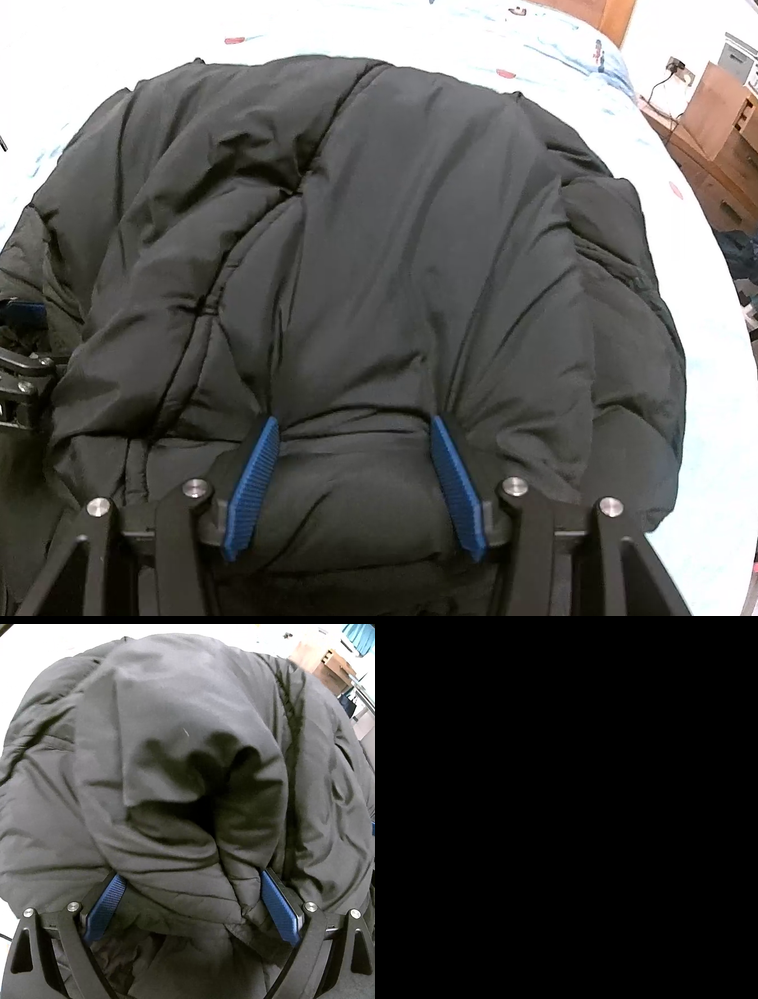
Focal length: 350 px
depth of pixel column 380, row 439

About 11.1 cm.

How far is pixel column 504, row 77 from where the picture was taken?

About 45.1 cm.

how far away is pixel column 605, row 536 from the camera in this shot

About 5.2 cm.

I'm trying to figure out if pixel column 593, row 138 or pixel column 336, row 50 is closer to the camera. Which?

Pixel column 593, row 138.

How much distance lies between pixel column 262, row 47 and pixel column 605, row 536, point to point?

About 69.8 cm.

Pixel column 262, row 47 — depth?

About 45.6 cm.

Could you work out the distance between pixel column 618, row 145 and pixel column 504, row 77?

About 21.0 cm.

